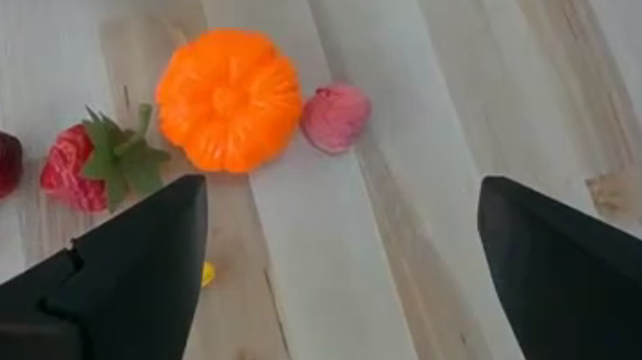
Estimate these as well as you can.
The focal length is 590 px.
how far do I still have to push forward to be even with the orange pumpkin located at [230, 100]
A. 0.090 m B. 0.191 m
A. 0.090 m
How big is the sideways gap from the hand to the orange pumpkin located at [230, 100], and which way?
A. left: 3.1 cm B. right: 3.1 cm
A. left: 3.1 cm
